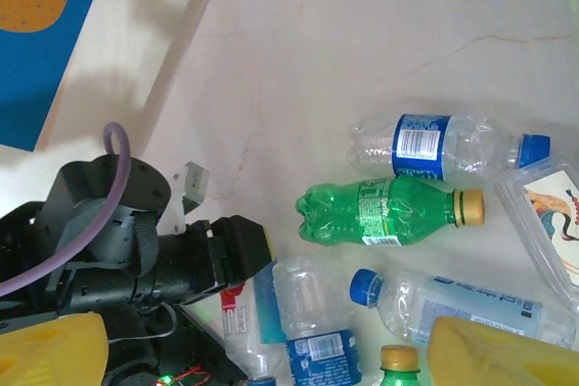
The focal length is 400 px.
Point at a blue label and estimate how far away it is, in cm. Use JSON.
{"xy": [323, 360], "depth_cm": 34.2}
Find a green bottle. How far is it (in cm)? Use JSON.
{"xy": [399, 211], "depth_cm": 33.2}
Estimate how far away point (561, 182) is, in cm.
26.7
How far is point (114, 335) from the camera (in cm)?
40.0
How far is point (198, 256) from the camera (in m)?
0.35
